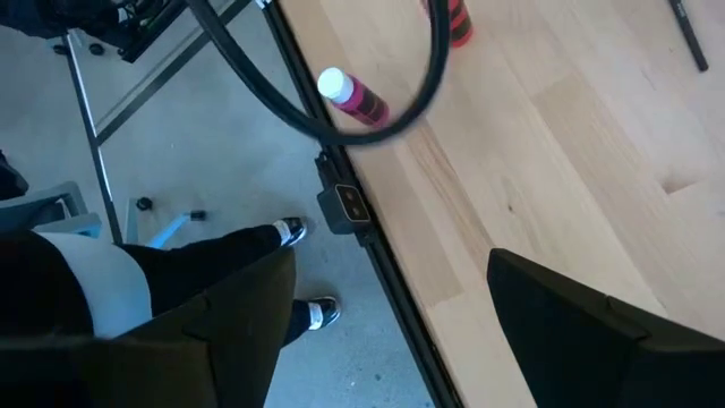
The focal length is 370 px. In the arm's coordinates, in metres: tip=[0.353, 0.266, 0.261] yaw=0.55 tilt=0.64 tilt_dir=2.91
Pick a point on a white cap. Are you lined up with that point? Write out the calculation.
White cap: at (335, 86)
Spot straight below the gripper: (505, 239)
Gap right in the picture ≈ -0.126 m
Gap up in the picture ≈ 0.137 m
Picture right, in the arm's axes = (cos(yaw), sin(yaw)) = (cos(0.55), sin(0.55)) = (0.853, 0.523)
Picture up, in the arm's axes = (-sin(yaw), cos(yaw)) = (-0.523, 0.853)
Move = gap right * picture right + gap up * picture up = -0.126 * (0.853, 0.523) + 0.137 * (-0.523, 0.853) = (-0.179, 0.051) m
New position = tip + move = (0.353, 0.266) + (-0.179, 0.051) = (0.174, 0.317) m
Distance to move = sqrt((-0.179)^2 + 0.051^2) = 0.186 m
Lined up (within 0.02 m)? 0.186 >= 0.02, so no
